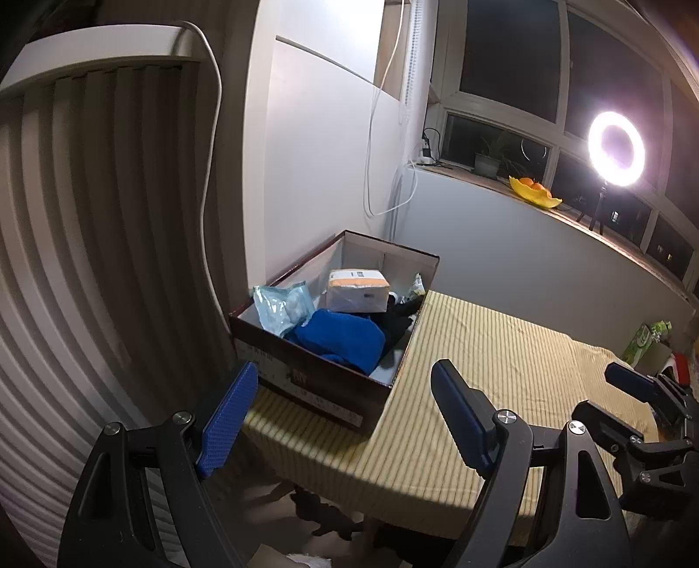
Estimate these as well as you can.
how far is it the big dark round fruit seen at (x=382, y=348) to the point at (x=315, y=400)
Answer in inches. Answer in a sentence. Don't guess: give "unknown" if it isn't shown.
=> unknown
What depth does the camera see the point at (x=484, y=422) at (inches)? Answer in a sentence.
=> The z-distance from the camera to the point at (x=484, y=422) is 2.7 inches.
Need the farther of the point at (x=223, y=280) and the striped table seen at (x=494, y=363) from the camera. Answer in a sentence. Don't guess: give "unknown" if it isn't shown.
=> Between the point at (x=223, y=280) and the striped table seen at (x=494, y=363), the one lying at greater depth is the striped table seen at (x=494, y=363).
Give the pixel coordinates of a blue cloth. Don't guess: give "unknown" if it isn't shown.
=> (x=339, y=339)
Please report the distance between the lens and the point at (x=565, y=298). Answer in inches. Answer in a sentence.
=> From where the picture was taken, the point at (x=565, y=298) is about 26.8 inches away.
